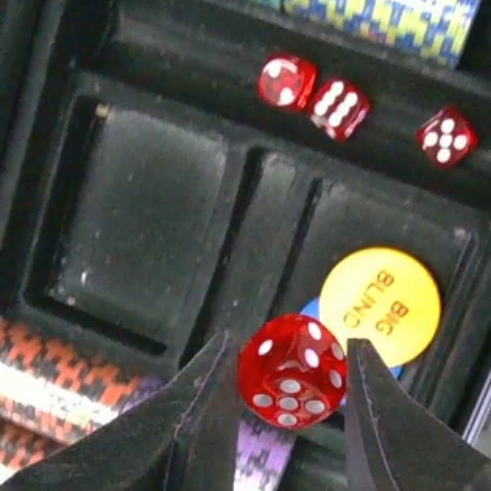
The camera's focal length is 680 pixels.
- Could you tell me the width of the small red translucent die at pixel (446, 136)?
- roughly 1.8 centimetres
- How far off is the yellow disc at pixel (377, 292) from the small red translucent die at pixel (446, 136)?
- Just about 6.7 centimetres.
